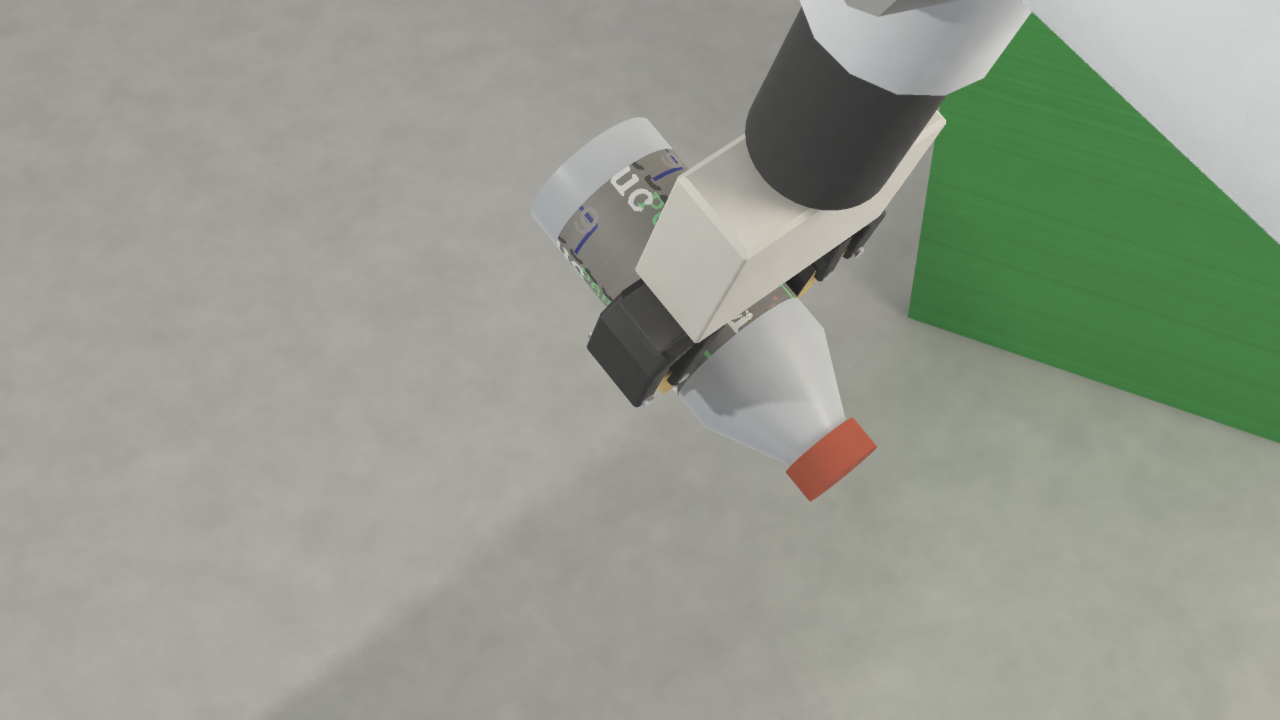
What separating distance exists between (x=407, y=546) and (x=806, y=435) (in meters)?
1.270

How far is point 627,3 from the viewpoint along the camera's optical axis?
97.56 inches

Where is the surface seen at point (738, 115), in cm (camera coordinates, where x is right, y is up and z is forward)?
(13.2, 32.7, 229.8)

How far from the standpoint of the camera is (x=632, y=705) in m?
1.667

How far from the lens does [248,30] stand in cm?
243.7

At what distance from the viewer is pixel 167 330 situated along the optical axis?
79.67 inches

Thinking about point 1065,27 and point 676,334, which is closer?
point 1065,27

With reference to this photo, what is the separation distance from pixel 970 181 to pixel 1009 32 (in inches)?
58.26

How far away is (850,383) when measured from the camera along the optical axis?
1960 millimetres

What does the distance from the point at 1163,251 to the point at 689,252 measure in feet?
4.595

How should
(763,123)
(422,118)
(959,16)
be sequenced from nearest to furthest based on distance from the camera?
(959,16) → (763,123) → (422,118)

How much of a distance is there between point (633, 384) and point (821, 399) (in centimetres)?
6.9

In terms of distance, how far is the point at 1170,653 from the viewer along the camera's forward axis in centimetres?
170.6

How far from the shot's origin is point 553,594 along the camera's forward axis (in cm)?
175.8

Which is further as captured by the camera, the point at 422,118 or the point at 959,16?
the point at 422,118

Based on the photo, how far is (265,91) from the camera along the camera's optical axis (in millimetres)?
2339

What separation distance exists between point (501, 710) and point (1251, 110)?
147.9 cm

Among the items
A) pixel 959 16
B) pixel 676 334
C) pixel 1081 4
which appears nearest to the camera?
pixel 1081 4

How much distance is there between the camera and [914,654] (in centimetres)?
170.6

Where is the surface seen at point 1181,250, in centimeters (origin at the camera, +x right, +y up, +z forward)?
(56.1, 11.3, 177.9)

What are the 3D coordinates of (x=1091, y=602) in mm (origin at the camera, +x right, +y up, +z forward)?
(459, -247, 1748)

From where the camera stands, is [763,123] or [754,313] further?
[754,313]

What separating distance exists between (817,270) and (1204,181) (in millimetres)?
1238
